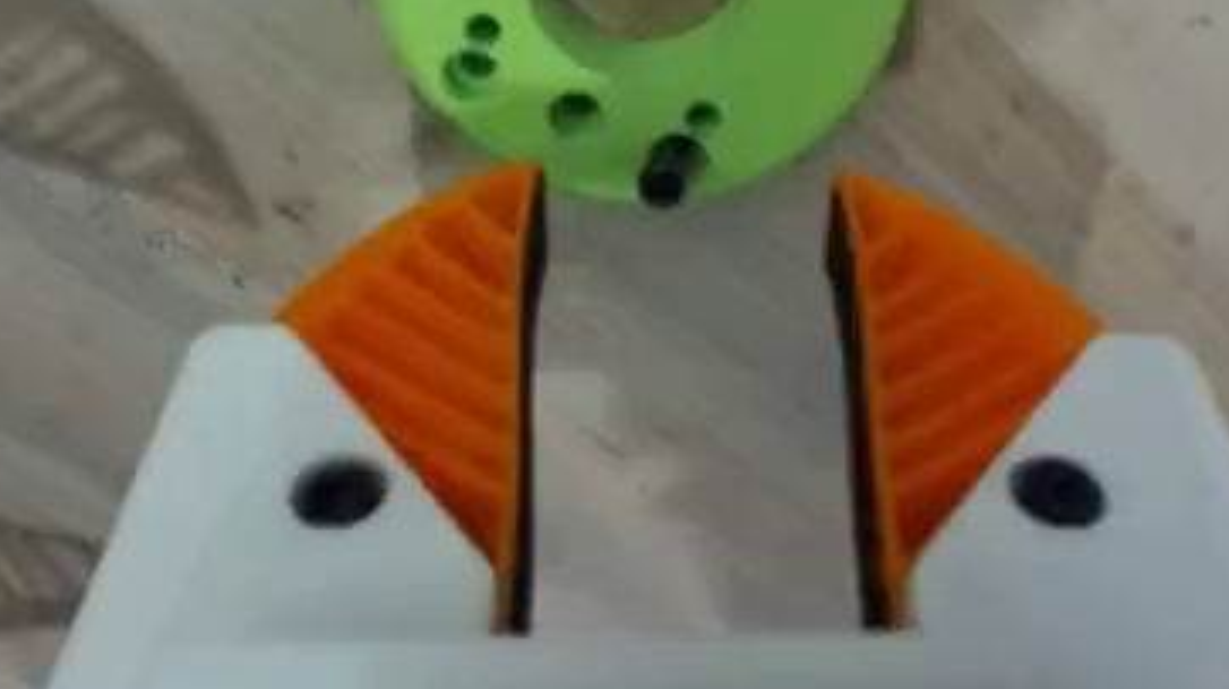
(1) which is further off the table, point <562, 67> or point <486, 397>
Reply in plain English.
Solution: It's point <486, 397>.
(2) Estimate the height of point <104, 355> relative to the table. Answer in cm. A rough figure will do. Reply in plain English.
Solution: Its height is 0 centimetres.
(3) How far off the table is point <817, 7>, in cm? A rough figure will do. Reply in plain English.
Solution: Its height is 2 centimetres.
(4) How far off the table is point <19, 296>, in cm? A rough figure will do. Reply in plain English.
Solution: It's 0 centimetres up.
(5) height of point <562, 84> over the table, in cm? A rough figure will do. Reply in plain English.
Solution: It's 2 centimetres up.
